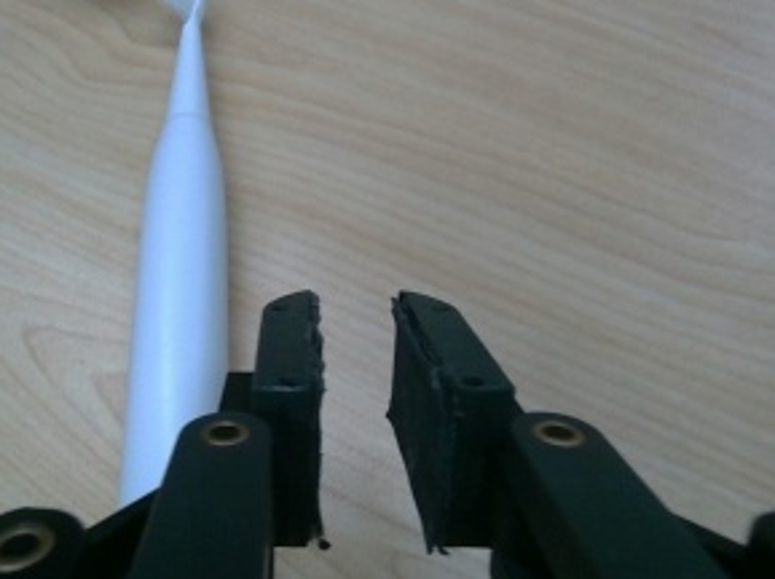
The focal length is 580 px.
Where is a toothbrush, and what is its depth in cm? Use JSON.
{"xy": [178, 373], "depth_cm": 14.7}
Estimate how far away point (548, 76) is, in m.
0.208
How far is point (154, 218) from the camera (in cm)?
16.5
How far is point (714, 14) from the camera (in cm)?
21.9
